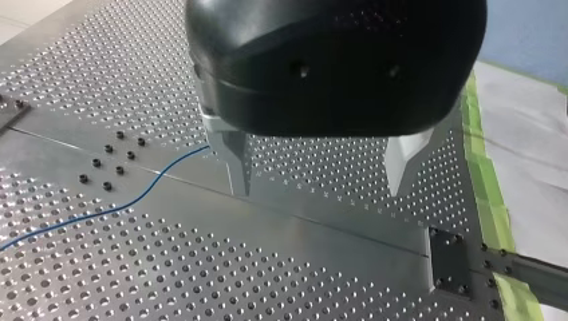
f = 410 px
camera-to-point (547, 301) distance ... 0.540 meters
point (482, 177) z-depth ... 0.692 meters
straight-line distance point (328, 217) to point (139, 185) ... 0.247 meters
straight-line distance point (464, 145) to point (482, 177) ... 0.081 meters
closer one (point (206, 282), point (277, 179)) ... point (206, 282)
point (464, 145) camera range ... 0.748 meters
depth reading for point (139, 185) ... 0.512 meters
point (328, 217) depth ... 0.546 meters
